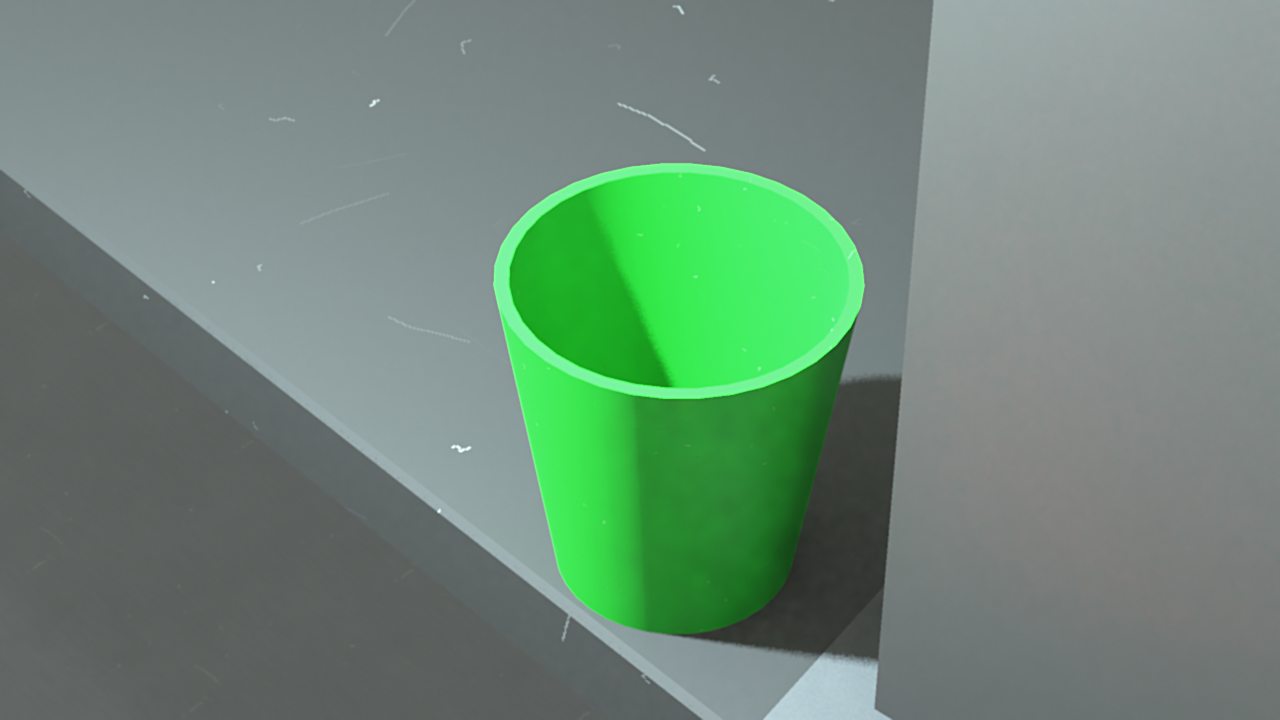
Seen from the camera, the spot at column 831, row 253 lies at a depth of 64.6 cm.
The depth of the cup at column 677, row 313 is 68.2 cm.
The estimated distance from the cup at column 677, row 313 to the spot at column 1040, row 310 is 15.0 cm.
